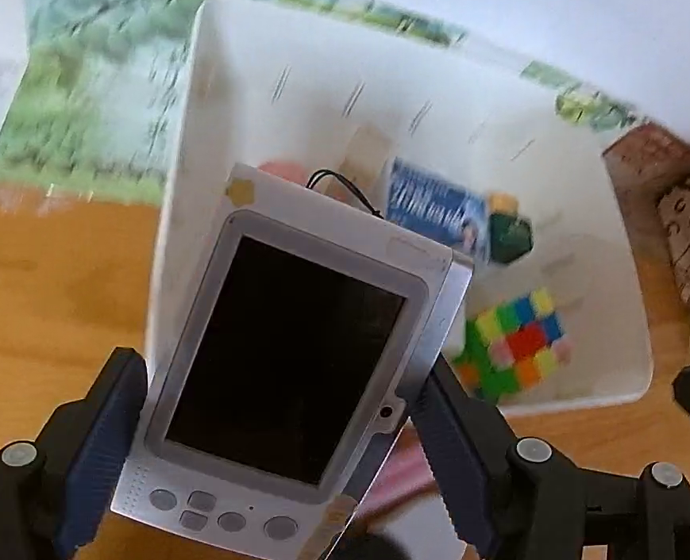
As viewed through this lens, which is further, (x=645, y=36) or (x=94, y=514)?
(x=645, y=36)

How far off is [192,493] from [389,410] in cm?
5.0

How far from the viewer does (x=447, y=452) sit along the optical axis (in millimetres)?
95

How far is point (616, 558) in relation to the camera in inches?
2.69

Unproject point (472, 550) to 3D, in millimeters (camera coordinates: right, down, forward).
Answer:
(92, 185, 289)

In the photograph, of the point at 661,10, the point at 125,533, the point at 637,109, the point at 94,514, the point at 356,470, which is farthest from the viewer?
the point at 637,109

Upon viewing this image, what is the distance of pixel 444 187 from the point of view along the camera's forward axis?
0.33 meters

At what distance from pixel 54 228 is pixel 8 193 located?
0.135 ft

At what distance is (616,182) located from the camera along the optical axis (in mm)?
489

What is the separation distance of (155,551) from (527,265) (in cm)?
34.0

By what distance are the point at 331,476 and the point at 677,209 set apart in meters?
0.58

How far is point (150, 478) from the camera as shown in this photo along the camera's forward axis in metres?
0.10

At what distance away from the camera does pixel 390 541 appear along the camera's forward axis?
249mm

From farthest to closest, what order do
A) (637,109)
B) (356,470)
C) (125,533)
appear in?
(637,109), (125,533), (356,470)

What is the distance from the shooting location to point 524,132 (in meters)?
0.40

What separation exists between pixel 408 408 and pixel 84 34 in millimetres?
320

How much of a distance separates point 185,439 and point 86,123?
26.8 cm

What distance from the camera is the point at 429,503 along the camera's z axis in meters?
0.27

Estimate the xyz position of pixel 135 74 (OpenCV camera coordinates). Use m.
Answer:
(-0.149, -0.148, 0.306)

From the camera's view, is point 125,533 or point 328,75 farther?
point 328,75

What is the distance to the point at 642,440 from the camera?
0.39 meters

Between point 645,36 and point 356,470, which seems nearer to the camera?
point 356,470

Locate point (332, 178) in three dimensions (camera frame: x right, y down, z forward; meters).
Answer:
(-0.008, -0.066, 0.313)
